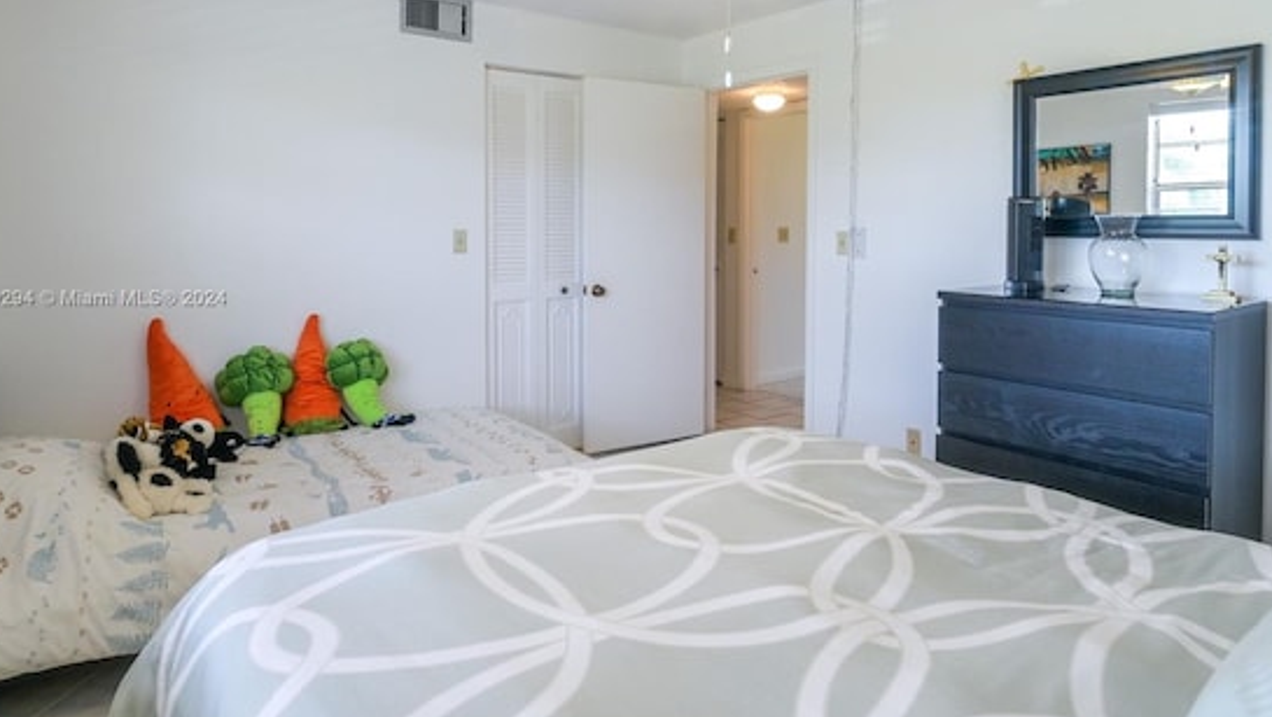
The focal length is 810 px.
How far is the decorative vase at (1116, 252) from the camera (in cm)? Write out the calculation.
Edges: (1115, 214), (1115, 299)
Actual size: about 27.6 cm
Apparent size = 299 - 214 = 85 px
Distance = focal length * actual size / apparent size = 810 * 27.6 / 85 = 263.0 cm
